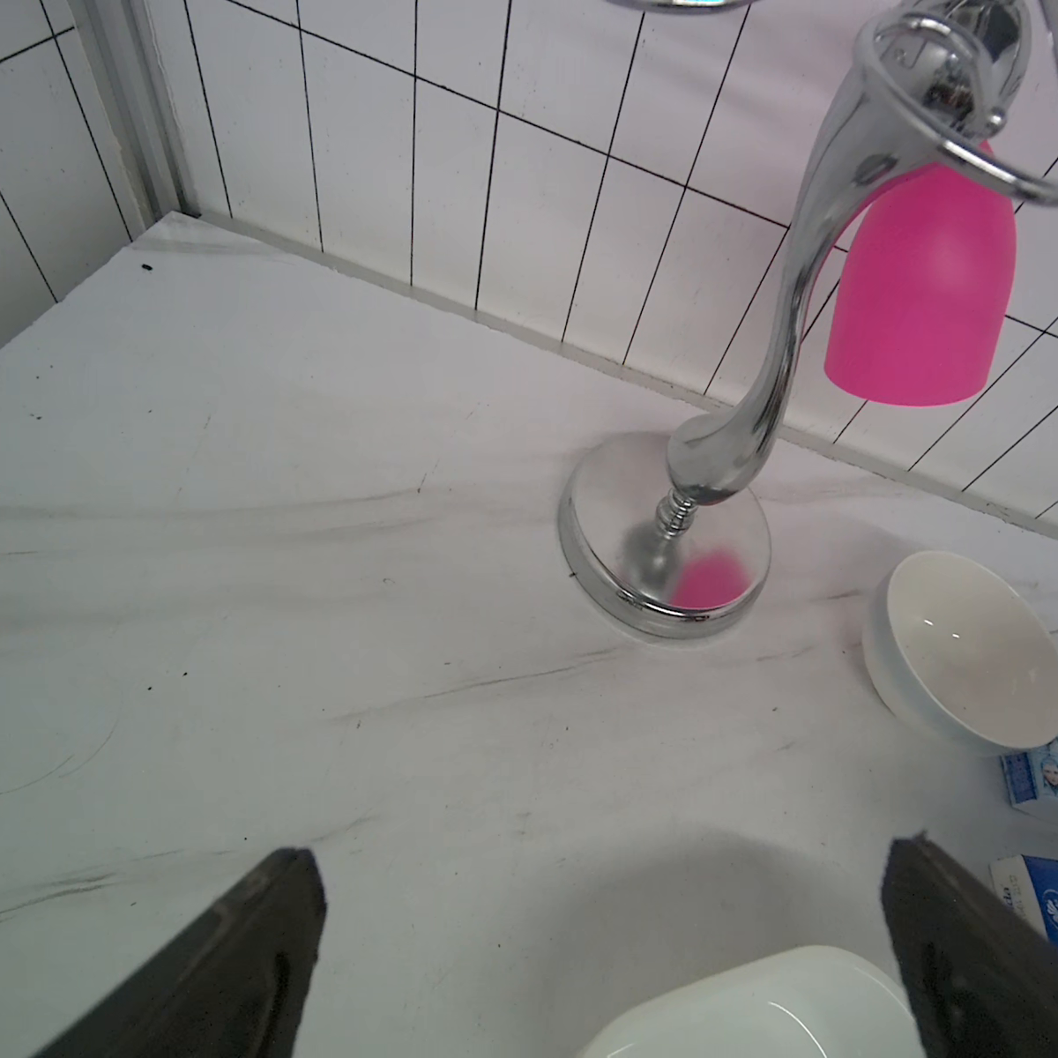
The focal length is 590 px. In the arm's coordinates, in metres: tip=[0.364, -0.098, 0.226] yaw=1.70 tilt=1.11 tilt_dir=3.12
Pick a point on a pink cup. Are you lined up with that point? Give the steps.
Pink cup: at (918, 294)
Going straight down, the gripper lands at: (444, 940)
Gap right in the picture ≈ 0.163 m
Gap up in the picture ≈ 0.224 m
Picture right, in the arm's axes = (cos(yaw), sin(yaw)) = (cos(1.70), sin(1.70)) = (-0.129, 0.992)
Picture up, in the arm's axes = (-sin(yaw), cos(yaw)) = (-0.992, -0.129)
Move = gap right * picture right + gap up * picture up = 0.163 * (-0.129, 0.992) + 0.224 * (-0.992, -0.129) = (-0.243, 0.133) m
Target = tip + move = (0.364, -0.098) + (-0.243, 0.133) = (0.121, 0.035) m
Length of the move = sqrt((-0.243)^2 + 0.133^2) = 0.277 m
Lined up (within 0.02 m)? 0.277 >= 0.02, so no
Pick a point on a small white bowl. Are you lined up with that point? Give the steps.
Small white bowl: at (964, 661)
Going straight down, the gripper lands at: (444, 940)
Gap right in the picture ≈ 0.316 m
Gap up in the picture ≈ 0.147 m
Picture right, in the arm's axes = (cos(yaw), sin(yaw)) = (cos(1.70), sin(1.70)) = (-0.129, 0.992)
Picture up, in the arm's axes = (-sin(yaw), cos(yaw)) = (-0.992, -0.129)
Move = gap right * picture right + gap up * picture up = 0.316 * (-0.129, 0.992) + 0.147 * (-0.992, -0.129) = (-0.187, 0.295) m
Target = tip + move = (0.364, -0.098) + (-0.187, 0.295) = (0.177, 0.197) m
Length of the move = sqrt((-0.187)^2 + 0.295^2) = 0.349 m
Lined up (within 0.02 m)? 0.349 >= 0.02, so no
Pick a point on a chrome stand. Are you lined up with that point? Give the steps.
Chrome stand: at (667, 549)
Going straight down, the gripper lands at: (444, 940)
Gap right in the picture ≈ 0.113 m
Gap up in the picture ≈ 0.197 m
Picture right, in the arm's axes = (cos(yaw), sin(yaw)) = (cos(1.70), sin(1.70)) = (-0.129, 0.992)
Picture up, in the arm's axes = (-sin(yaw), cos(yaw)) = (-0.992, -0.129)
Move = gap right * picture right + gap up * picture up = 0.113 * (-0.129, 0.992) + 0.197 * (-0.992, -0.129) = (-0.210, 0.087) m
Target = tip + move = (0.364, -0.098) + (-0.210, 0.087) = (0.154, -0.011) m
Length of the move = sqrt((-0.210)^2 + 0.087^2) = 0.227 m
Lined up (within 0.02 m)? 0.227 >= 0.02, so no
